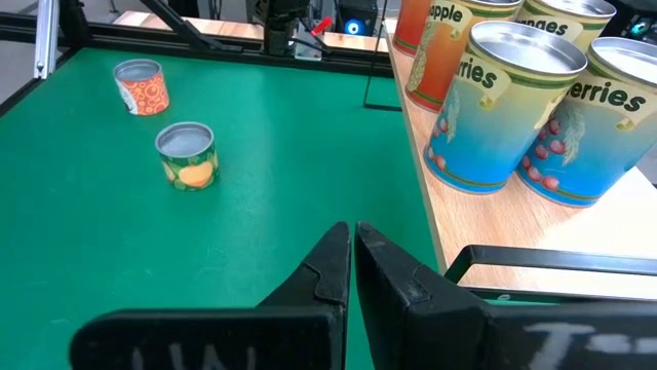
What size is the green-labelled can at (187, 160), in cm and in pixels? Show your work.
Real size ~ 8.3 cm
Edges: (181, 122), (193, 190)
Apparent size = sqrt((193 - 181)**2 + (190 - 122)**2) = 69 px
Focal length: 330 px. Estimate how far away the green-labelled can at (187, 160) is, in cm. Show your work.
Distance from the camera = focal length * real size / apparent size = 330 * 8.3 / 69 = 39.7 cm
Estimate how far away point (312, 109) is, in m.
0.551
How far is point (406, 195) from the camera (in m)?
0.437
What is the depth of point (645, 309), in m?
0.036
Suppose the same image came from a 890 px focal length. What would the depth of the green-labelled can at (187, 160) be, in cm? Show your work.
Distance from the camera = focal length * real size / apparent size = 890 * 8.3 / 69 = 107.1 cm
